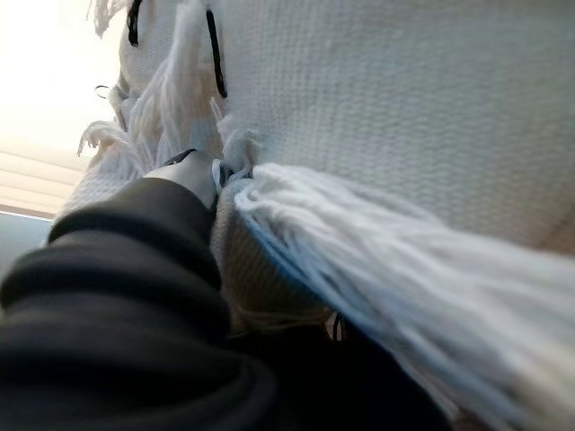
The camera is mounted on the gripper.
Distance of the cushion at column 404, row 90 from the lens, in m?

Somewhere near 0.076 m.

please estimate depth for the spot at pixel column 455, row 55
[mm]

Approximately 71 mm.

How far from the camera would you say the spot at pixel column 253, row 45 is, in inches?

The depth is 3.9 in.

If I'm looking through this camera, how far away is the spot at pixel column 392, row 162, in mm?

79 mm.

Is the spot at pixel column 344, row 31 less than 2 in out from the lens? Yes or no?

No

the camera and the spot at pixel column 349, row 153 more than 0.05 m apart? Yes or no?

Yes

